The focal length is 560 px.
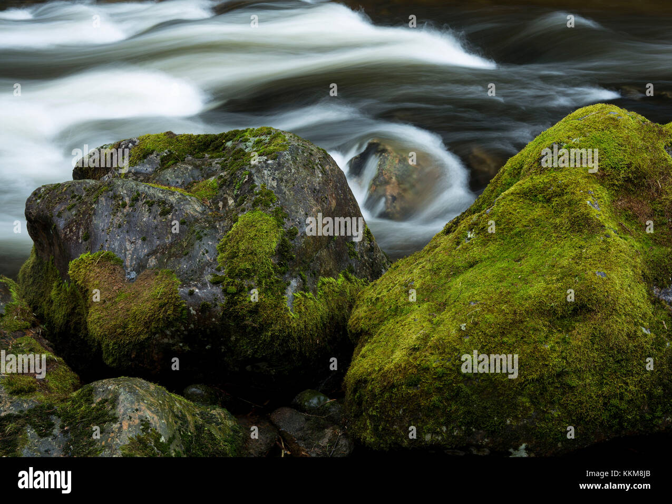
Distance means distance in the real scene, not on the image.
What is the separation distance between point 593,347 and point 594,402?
0.39m

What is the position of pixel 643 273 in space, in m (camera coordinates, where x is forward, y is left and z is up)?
(4.49, -2.47, -0.17)

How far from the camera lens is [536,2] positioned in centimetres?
2067

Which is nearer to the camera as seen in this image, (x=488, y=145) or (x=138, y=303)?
(x=138, y=303)

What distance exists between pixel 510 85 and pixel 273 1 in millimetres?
11882

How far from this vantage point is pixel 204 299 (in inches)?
209

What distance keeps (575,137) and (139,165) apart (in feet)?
16.7

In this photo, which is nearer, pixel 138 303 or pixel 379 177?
pixel 138 303

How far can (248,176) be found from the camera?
20.4ft

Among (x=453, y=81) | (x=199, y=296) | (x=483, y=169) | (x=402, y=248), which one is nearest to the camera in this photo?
(x=199, y=296)

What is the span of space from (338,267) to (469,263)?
1788 mm

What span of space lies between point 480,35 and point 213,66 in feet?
31.1

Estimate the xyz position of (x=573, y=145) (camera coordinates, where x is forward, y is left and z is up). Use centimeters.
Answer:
(532, -226, 102)

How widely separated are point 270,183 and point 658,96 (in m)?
13.1

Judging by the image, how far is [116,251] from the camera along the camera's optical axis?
19.2 feet

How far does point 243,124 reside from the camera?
15.1 m

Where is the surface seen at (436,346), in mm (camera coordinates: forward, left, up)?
(4382, -787, -739)

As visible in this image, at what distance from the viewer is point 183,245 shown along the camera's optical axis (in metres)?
5.75

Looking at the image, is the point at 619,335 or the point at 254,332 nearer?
the point at 619,335

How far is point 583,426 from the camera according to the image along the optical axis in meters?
3.99

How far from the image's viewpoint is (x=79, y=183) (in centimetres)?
645

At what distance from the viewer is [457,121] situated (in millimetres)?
14620

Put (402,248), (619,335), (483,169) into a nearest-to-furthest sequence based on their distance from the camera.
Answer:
(619,335)
(402,248)
(483,169)
